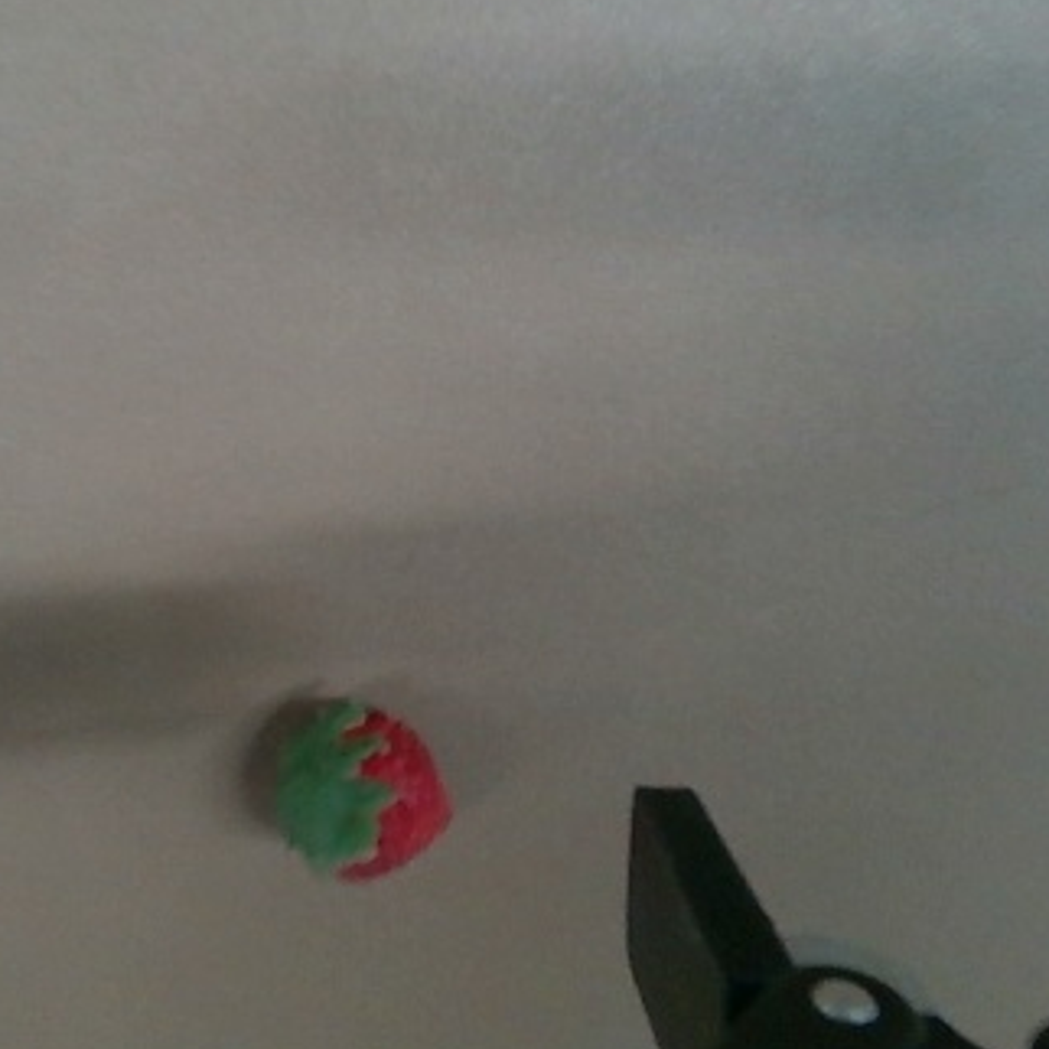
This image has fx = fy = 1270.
Prompt: Say the depth of the strawberry near (356,793). Give it in mm.
Response: 233

Prompt: Compared to 10 mm, is the strawberry near (356,793) wider?
Response: Yes.

